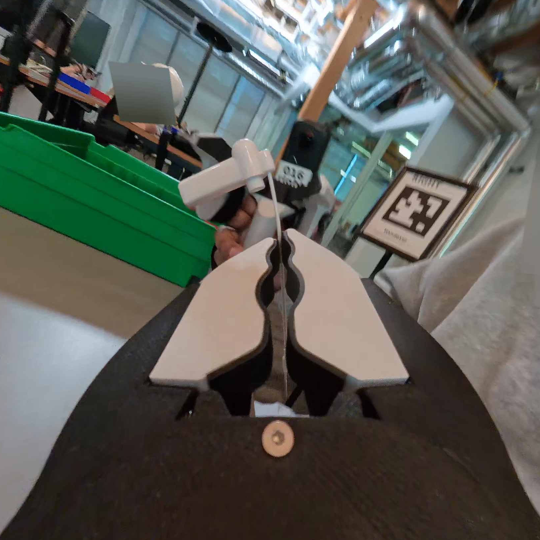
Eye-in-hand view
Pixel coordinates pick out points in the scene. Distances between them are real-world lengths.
The Euclidean distance from pixel (x=75, y=442) to pixel (x=494, y=209) measures 3.30 meters.
Going straight from pixel (x=493, y=41) to pixel (x=299, y=402) covers 3.01 meters.
From the viewpoint of this photo, pixel (x=299, y=402) is 0.37 meters away.
In the depth comparison of pixel (x=384, y=170) and pixel (x=323, y=104), the closer one is pixel (x=323, y=104).
Of the two, pixel (x=506, y=142) and pixel (x=493, y=41), the farther is pixel (x=506, y=142).
Straight-line distance, pixel (x=384, y=170) to pixel (x=506, y=142): 2.39 meters.
Pixel (x=494, y=209) appears at a camera distance of 2.44 meters.
Pixel (x=75, y=442) has a depth from the camera of 0.06 meters.
